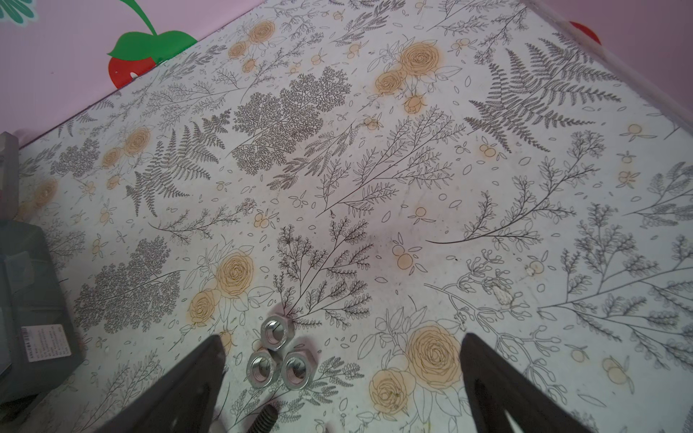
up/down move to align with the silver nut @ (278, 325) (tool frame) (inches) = down: 3.2
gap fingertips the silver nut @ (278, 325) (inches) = 5.0
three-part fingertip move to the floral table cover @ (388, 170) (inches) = right: 1.7, then up: 0.7, then forward: 6.4
